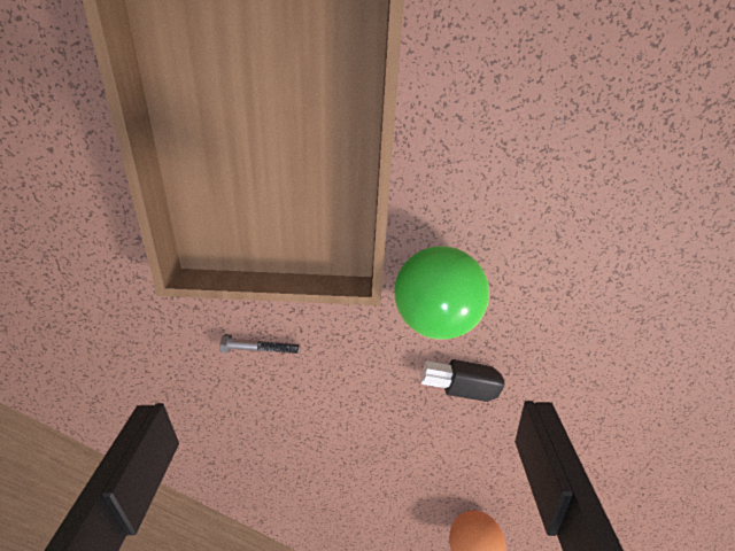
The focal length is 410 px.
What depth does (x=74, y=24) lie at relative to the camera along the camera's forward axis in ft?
0.505

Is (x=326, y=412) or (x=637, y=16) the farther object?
(x=326, y=412)

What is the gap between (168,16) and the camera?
5.90 inches

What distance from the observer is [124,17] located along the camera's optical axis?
0.148 m

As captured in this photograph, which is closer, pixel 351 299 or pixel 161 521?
pixel 351 299

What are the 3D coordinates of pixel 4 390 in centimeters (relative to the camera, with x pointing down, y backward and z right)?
(7.1, -25.1, -22.4)

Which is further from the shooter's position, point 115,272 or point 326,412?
point 326,412

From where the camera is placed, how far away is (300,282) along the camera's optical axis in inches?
7.74

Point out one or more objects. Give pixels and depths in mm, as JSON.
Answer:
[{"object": "plug", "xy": [464, 379], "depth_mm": 224}, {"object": "ball", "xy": [441, 292], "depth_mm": 166}, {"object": "bolt", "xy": [256, 346], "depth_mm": 223}, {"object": "tray", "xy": [255, 141], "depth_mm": 172}]

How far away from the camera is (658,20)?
0.152 meters

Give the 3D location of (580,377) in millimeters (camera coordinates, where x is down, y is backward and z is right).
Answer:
(60, -242, 127)

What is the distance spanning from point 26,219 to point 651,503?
0.438 meters

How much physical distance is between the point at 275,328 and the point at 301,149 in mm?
101

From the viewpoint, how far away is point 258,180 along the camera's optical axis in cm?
18.0

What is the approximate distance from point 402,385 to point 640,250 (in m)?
0.145

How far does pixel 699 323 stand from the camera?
0.221 m

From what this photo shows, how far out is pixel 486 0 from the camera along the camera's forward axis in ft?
0.489

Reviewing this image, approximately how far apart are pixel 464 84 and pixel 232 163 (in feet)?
0.336
